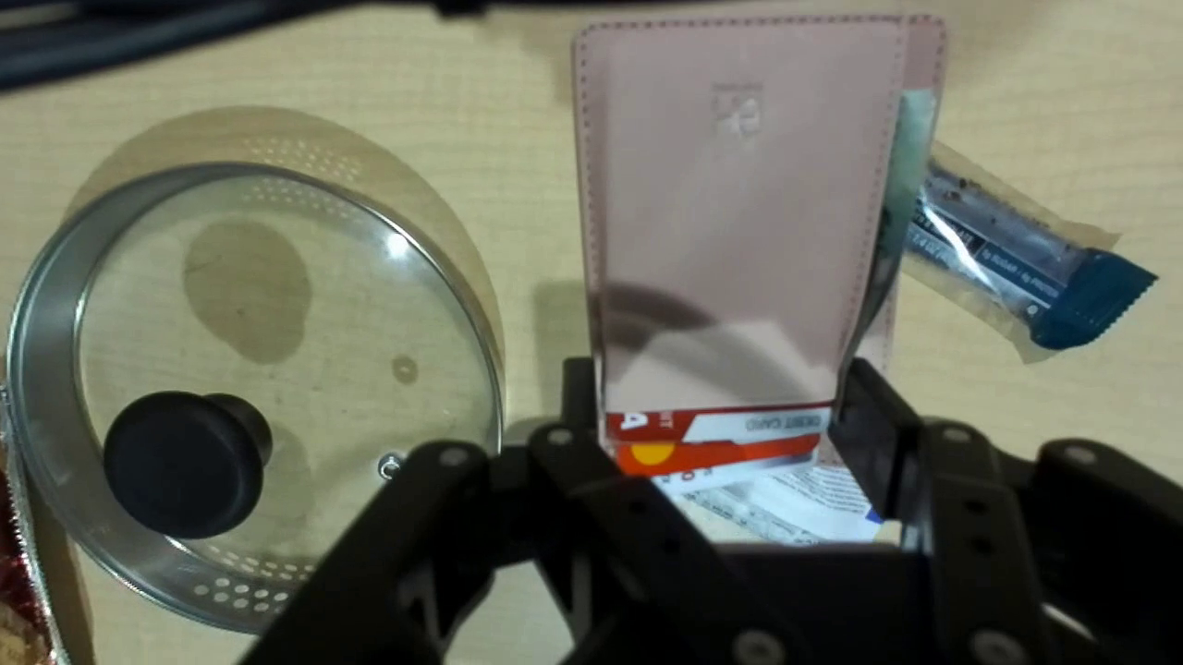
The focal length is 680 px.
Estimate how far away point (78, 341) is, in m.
0.307
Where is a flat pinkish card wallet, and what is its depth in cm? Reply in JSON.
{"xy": [740, 212], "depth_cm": 14.1}
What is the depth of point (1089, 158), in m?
0.271
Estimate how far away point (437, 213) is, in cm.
28.8
